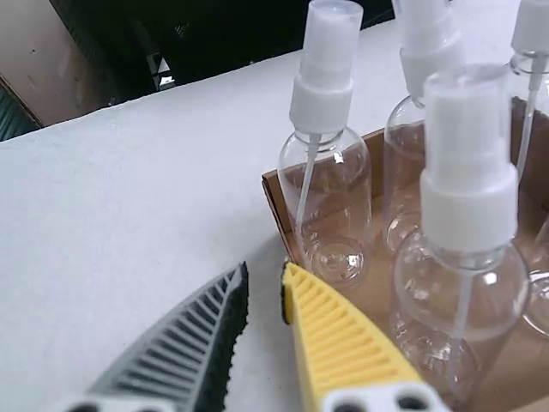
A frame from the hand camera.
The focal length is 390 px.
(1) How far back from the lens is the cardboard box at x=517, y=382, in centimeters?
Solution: 17.7 centimeters.
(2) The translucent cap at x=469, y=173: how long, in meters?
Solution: 0.044 meters.
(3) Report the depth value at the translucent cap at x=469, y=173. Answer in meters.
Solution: 0.090 meters.
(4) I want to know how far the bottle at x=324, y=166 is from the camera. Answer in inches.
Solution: 6.2 inches.
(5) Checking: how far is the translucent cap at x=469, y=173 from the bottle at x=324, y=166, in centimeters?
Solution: 7.3 centimeters.
